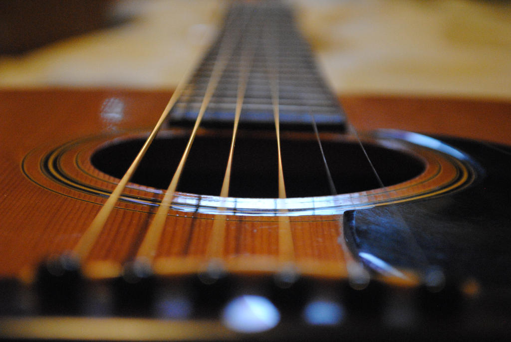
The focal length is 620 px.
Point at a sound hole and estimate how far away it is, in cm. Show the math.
Location: (259, 166)
Edge pixels: (93, 161), (423, 169)
Size in pixels = √((423 - 93)² + (169 - 161)²) = 330 px
Physical size ≈ 10.8 cm
Distance from the camera = focal length × physical size / size in pixels = 620 × 10.8 / 330 = 20.3 cm
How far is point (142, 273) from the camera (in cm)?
10.6
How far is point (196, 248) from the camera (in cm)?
12.3
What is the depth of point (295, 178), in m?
0.21
